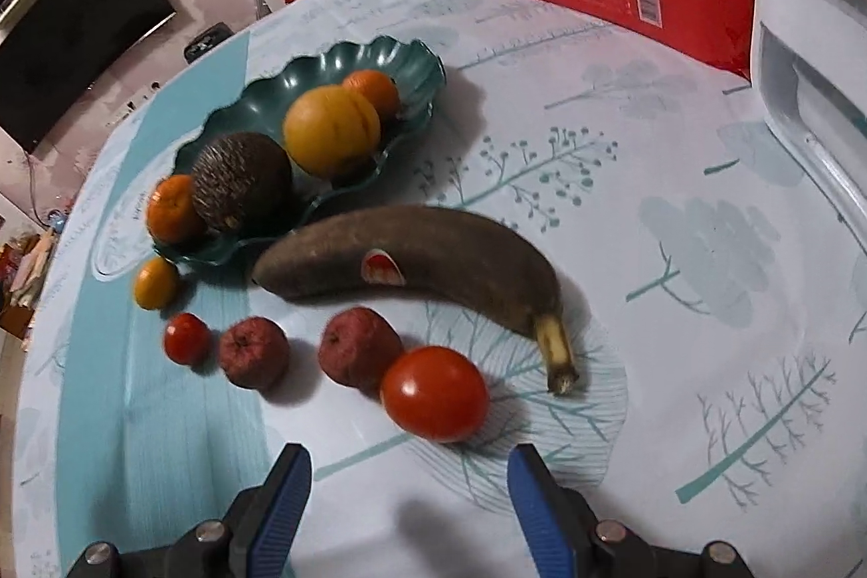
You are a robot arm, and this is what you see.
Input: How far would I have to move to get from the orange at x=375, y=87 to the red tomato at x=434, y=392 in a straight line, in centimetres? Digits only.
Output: 18.9
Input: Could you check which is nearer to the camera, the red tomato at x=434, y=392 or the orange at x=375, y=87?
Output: red tomato
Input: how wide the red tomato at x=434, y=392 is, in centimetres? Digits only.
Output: 3.6
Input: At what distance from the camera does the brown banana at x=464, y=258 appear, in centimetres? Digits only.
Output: 14.4
